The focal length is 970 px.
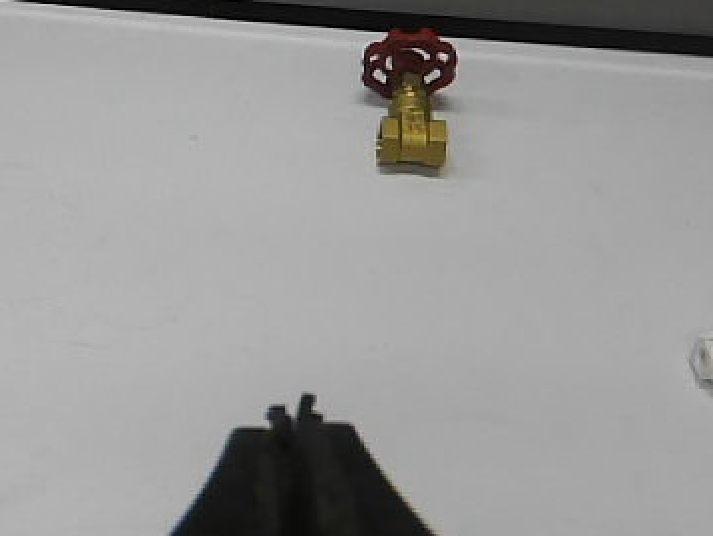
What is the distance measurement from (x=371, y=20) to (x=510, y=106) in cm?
10.7

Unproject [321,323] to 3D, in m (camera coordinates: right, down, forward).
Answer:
(-0.016, 0.025, 0.436)

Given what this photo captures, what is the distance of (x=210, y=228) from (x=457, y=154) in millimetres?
144

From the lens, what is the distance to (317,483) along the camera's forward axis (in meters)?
0.11

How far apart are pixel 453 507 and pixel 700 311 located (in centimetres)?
16.8

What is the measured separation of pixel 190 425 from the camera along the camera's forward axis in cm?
39.0

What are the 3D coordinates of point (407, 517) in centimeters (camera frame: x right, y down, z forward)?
(0.5, 2.5, 9.9)

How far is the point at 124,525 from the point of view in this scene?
0.36 meters

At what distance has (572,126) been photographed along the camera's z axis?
556mm

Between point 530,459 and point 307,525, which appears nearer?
point 307,525

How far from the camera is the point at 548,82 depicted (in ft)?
1.91

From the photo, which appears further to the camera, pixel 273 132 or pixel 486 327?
pixel 273 132

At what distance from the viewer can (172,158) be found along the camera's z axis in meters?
0.50

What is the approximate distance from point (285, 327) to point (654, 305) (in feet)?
0.57

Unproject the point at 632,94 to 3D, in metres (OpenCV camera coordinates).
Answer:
(0.160, -0.101, 0.583)

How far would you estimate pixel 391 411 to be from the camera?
40.7 cm

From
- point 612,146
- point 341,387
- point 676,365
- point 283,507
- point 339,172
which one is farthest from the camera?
point 612,146

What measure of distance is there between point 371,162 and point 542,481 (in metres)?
0.20

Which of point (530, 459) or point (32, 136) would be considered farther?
point (32, 136)

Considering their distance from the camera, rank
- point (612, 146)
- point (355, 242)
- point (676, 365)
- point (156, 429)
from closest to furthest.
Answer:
point (156, 429)
point (676, 365)
point (355, 242)
point (612, 146)

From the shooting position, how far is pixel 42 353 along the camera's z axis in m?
0.40

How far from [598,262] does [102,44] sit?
0.991 feet

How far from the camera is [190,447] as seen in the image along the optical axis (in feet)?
1.26
